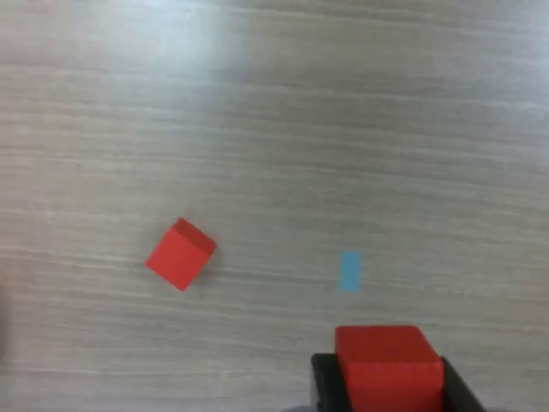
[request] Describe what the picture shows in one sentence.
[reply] A red block sits between dark gripper fingers at the bottom edge, while another red block and a small blue rectangle lie on a greyish wood-grain surface.
[request] How far does the small red cube located at (388,367) lie from the point of view of this shot? Use m. Tell me briefly.
[reply] Somewhere near 0.138 meters.
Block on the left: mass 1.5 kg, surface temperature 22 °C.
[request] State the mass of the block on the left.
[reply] The block on the left has a mass of 1.5 kg.
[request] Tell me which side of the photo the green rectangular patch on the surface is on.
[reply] The rectangular patch is blue, not green, and it is right of centre.
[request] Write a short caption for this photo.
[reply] Red blocks above a wood-grain surface
